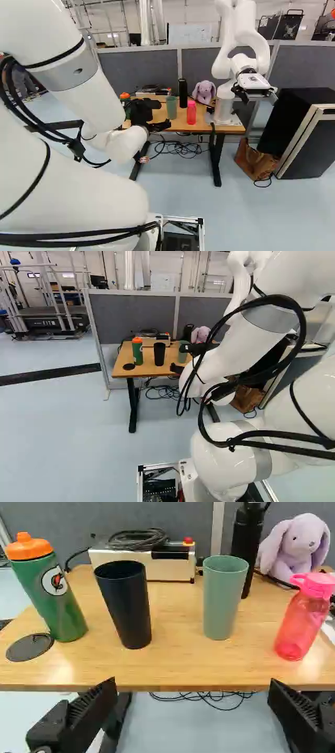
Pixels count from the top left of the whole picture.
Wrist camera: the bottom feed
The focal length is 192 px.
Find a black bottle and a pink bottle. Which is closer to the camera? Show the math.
Black bottle: pixel (248, 534), depth ≈ 47.9 cm
Pink bottle: pixel (304, 618), depth ≈ 34.4 cm
Comparison: 34.4 < 47.9
Answer: pink bottle
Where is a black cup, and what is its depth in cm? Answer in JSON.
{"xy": [126, 606], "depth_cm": 35.6}
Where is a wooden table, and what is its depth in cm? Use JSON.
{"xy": [170, 674], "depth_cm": 38.0}
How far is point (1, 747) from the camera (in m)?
0.867
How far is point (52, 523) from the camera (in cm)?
74.8
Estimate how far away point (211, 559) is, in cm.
40.0
